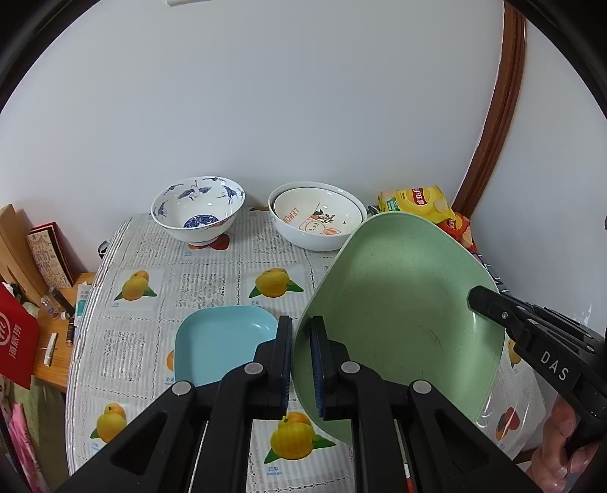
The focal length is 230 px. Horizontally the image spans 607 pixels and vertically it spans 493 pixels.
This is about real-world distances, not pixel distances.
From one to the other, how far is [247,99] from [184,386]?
1.564 feet

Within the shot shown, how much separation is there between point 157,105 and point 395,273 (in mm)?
506

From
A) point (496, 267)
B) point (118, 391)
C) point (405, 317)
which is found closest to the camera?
point (405, 317)

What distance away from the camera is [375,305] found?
0.140m

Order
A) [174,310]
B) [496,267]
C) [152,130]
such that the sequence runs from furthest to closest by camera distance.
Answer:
1. [496,267]
2. [152,130]
3. [174,310]

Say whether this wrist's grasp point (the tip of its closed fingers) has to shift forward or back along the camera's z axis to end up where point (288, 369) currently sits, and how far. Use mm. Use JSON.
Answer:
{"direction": "back", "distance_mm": 51}

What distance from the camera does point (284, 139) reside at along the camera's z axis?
1.451ft

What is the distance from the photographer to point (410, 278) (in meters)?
0.150

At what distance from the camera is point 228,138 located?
41.5 centimetres

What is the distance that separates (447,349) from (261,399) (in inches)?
5.41

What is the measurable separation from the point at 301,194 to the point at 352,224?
0.132 meters

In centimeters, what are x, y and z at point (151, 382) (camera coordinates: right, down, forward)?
(-19.7, 15.7, 23.5)

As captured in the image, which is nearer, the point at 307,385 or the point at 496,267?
the point at 307,385

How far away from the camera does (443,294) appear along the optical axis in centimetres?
14.9

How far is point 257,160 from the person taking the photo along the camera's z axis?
1.516 ft

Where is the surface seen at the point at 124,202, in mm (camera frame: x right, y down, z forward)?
(-427, -150, 436)

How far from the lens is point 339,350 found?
9.0cm

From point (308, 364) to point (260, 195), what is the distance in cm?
46.9

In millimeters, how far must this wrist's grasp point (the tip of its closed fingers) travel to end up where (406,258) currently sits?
87

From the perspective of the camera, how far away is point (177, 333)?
0.260m

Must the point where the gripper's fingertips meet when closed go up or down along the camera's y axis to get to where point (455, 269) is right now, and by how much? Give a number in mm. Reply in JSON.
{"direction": "up", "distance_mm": 31}

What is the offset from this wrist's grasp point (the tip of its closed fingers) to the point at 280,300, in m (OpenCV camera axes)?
(-0.029, 0.021, 0.229)

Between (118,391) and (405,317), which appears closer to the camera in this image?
(405,317)

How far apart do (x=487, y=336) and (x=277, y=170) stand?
486 millimetres

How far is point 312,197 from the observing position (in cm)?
50.9

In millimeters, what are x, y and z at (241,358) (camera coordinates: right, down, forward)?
(-75, 121, 277)

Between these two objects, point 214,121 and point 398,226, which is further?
point 214,121
